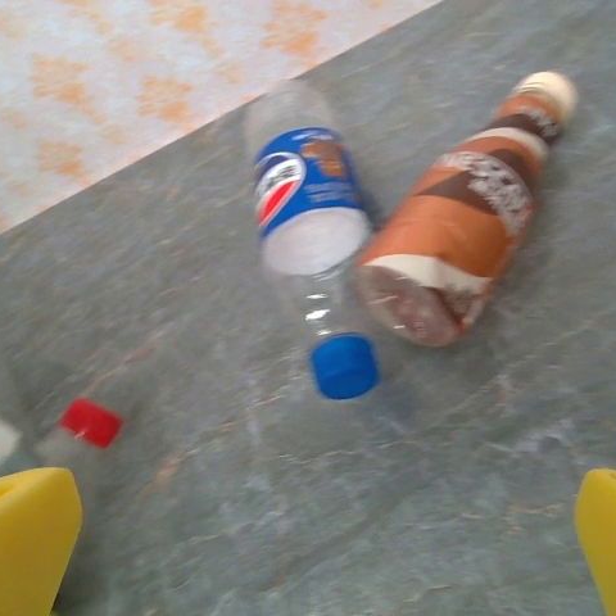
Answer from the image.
Distance from the jaw tips to the blue cap @ x=344, y=366 along the approach axis? Answer in meters. 0.119 meters
which direction should the robot hand go, and how much, to face the white cap @ x=547, y=82 straight on
Answer in meters. 0.119 meters to the right; 0.062 meters up
Identify whether the brown-labelled bottle @ x=430, y=268 is left or right of the gripper in the image. Right
How far forward of the tool tip is the blue-labelled bottle @ x=313, y=223, along the tool axis? Answer in meters. 0.186 meters
What left-right shift would put the TCP in line with the blue cap @ x=344, y=366? Answer in meters. 0.008 meters to the right
Along the gripper's forward direction, how far do the fingertips have left to the brown-labelled bottle @ x=430, y=268? Answer in meters. 0.120 meters
How big is the sideways gap from the hand to the blue-labelled bottle @ x=313, y=223, and which way? Answer in meters. 0.007 meters to the left
